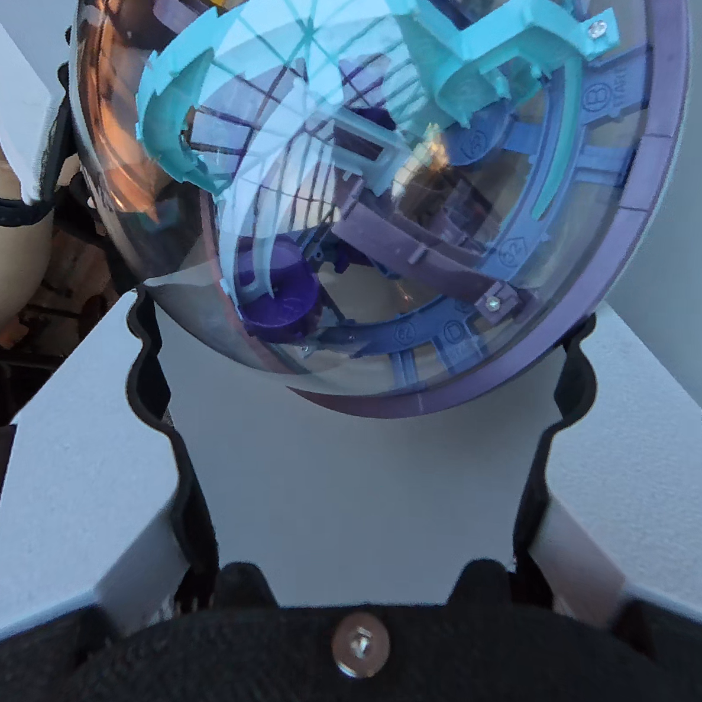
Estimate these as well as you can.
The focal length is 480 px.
the spot at (365, 132) vs the spot at (695, 387) closest	spot at (365, 132)
the spot at (19, 644) camera distance (m)	0.06
spatial distance the spot at (695, 387) to the spot at (19, 644) (m)	0.18
greater camera distance (the spot at (385, 422), the spot at (335, 281))	spot at (385, 422)
